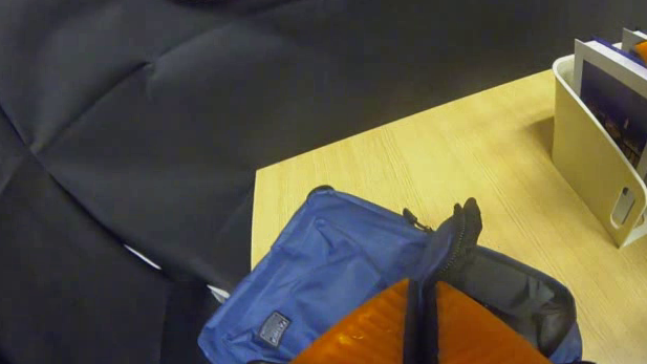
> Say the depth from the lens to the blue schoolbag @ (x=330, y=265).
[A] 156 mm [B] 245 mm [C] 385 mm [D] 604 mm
[C]
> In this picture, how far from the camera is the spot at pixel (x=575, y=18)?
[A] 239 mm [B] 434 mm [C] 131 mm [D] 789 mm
[B]
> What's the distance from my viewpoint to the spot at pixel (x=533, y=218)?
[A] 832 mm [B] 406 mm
[B]
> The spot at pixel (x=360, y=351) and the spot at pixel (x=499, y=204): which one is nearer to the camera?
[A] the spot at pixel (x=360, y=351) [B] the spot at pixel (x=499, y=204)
[A]
